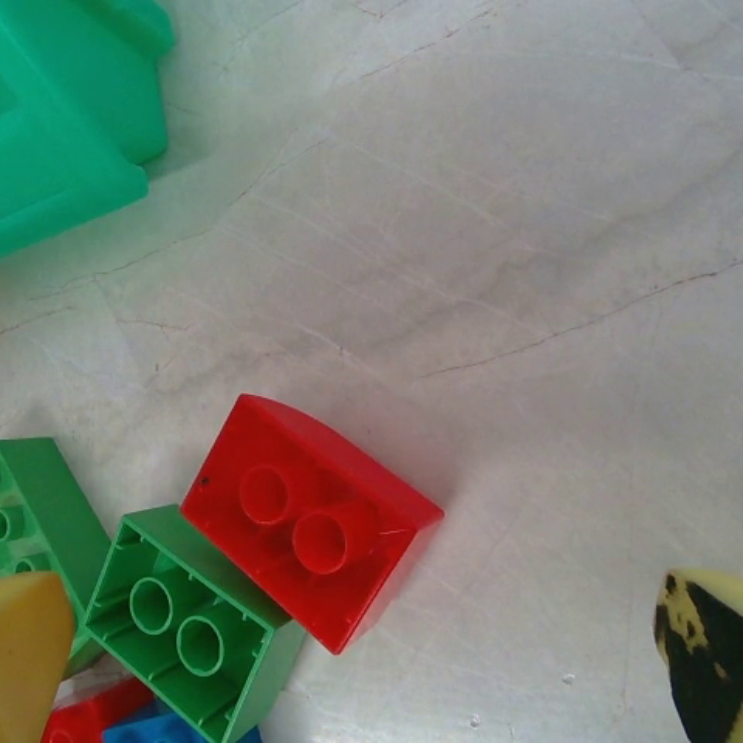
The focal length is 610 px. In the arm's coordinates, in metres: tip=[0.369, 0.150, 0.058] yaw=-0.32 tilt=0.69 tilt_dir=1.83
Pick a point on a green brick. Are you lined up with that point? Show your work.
Green brick: pixel (175, 610)
Where the gripper would land if lowered vertically: (443, 552)
Offset right in the picture ≈ -0.059 m
Offset up in the picture ≈ -0.014 m
Picture right, in the arm's axes = (cos(yaw), sin(yaw)) = (cos(-0.32), sin(-0.32)) = (0.949, -0.315)
Picture up, in the arm's axes = (-sin(yaw), cos(yaw)) = (0.315, 0.949)
Move = offset right × picture right + offset up × picture up = -0.059 × (0.949, -0.315) + (-0.014) × (0.315, 0.949) = (-0.060, 0.005) m
New position = tip + move = (0.369, 0.150) + (-0.060, 0.005) = (0.309, 0.155) m
Length of the move = √((-0.060)² + 0.005²) = 0.060 m
Lined up (within 0.02 m)? 0.060 ≥ 0.02, so no
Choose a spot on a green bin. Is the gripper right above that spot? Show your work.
Green bin: pixel (13, 112)
Where the gripper would land if lowered vertically: (443, 552)
Offset right in the picture ≈ -0.083 m
Offset up in the picture ≈ 0.097 m
Picture right, in the arm's axes = (cos(yaw), sin(yaw)) = (cos(-0.32), sin(-0.32)) = (0.949, -0.315)
Picture up, in the arm's axes = (-sin(yaw), cos(yaw)) = (0.315, 0.949)
Move = offset right × picture right + offset up × picture up = -0.083 × (0.949, -0.315) + 0.097 × (0.315, 0.949) = (-0.048, 0.118) m
New position = tip + move = (0.369, 0.150) + (-0.048, 0.118) = (0.321, 0.268) m
Length of the move = √((-0.048)² + 0.118²) = 0.127 m
Lined up (within 0.02 m)? 0.127 ≥ 0.02, so no
